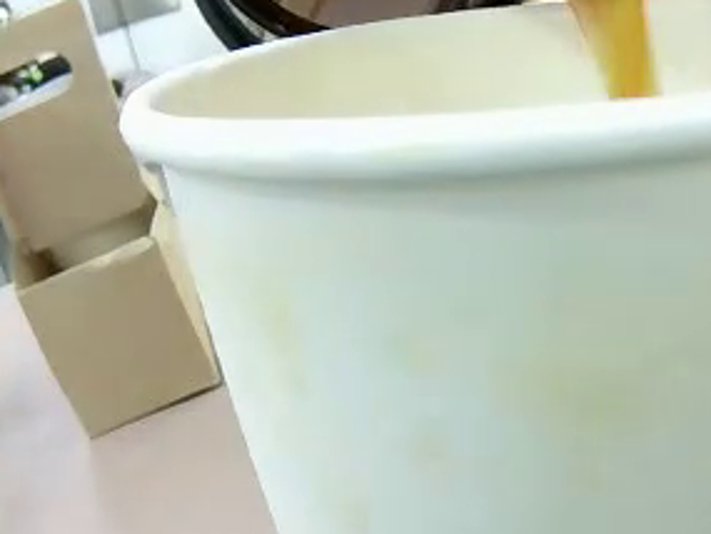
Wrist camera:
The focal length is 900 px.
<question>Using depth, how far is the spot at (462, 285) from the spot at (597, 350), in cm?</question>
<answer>around 1.0 centimeters</answer>
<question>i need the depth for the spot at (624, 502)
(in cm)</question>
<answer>around 6.6 centimeters</answer>
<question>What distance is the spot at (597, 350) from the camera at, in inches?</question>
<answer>around 2.4 inches</answer>
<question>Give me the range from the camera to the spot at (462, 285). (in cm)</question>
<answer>around 6.0 centimeters</answer>
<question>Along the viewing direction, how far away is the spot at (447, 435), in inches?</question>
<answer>around 2.6 inches</answer>
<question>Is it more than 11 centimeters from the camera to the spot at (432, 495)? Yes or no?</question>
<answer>no</answer>
